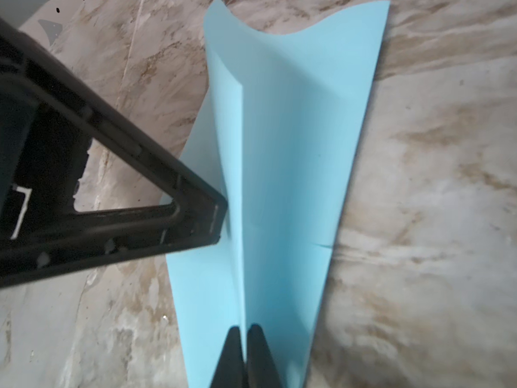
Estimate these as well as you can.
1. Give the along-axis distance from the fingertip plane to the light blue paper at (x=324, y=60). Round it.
approx. 7 centimeters
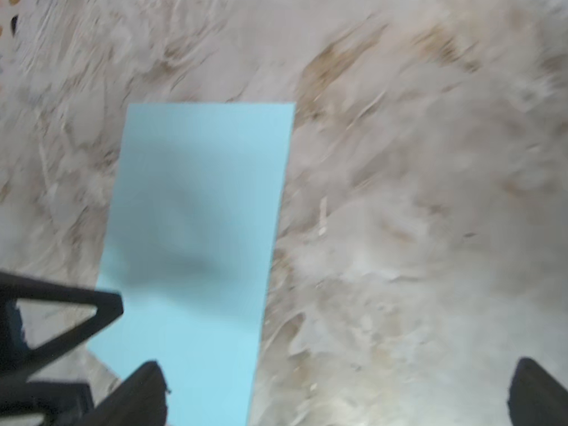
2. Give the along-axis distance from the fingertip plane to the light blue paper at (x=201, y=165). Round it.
approx. 17 centimeters
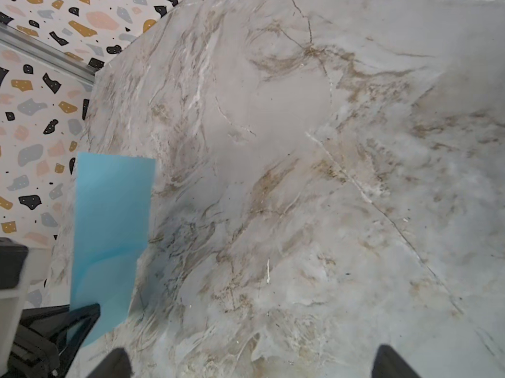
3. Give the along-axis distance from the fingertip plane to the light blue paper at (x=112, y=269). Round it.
approx. 21 centimeters
